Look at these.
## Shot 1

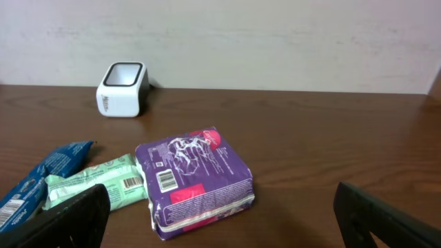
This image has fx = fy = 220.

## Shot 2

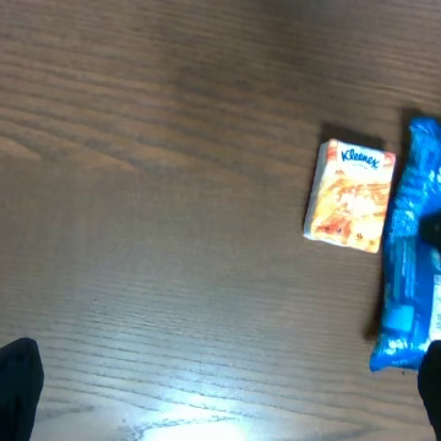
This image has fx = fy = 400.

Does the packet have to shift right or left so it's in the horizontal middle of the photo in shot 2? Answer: Left
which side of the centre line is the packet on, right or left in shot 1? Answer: Left
